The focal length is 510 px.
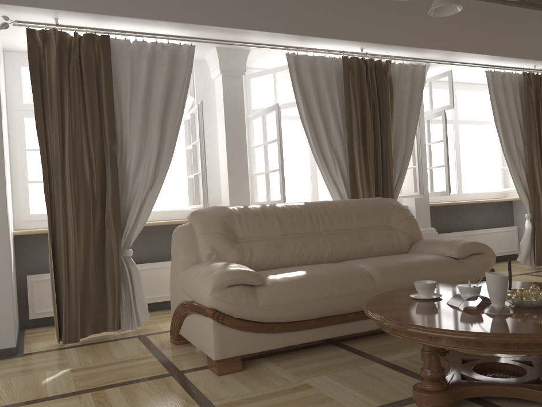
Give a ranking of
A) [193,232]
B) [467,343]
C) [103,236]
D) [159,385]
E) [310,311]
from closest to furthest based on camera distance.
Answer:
[467,343] → [159,385] → [310,311] → [193,232] → [103,236]

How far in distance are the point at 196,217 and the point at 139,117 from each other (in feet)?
3.27

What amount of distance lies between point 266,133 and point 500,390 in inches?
130

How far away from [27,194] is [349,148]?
2.81 meters

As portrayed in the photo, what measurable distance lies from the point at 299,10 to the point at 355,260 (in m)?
2.21

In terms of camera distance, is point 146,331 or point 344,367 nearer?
point 344,367

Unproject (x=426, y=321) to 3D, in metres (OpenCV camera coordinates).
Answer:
(0.61, 0.46, 1.97)

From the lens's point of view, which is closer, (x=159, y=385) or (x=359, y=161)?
(x=159, y=385)

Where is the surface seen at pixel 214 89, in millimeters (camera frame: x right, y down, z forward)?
(-544, -1092, 4921)

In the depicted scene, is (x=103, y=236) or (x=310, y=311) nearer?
(x=310, y=311)

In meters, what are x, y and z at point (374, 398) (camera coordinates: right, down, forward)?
(0.46, 0.86, 2.24)

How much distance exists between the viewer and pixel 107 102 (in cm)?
373

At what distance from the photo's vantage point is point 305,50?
14.8 feet

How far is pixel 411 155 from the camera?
5.47 meters

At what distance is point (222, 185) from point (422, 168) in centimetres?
210

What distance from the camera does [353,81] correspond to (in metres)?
4.62

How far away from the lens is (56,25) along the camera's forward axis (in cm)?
359

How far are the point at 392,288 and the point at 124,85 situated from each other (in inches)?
95.8

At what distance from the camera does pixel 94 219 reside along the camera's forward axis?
12.2 ft

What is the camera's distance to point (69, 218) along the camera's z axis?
3587 millimetres

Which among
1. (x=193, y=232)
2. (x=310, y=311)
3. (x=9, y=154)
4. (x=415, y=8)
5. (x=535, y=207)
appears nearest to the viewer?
(x=310, y=311)

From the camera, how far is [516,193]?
6.56 metres

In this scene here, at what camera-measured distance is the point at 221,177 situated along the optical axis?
185 inches
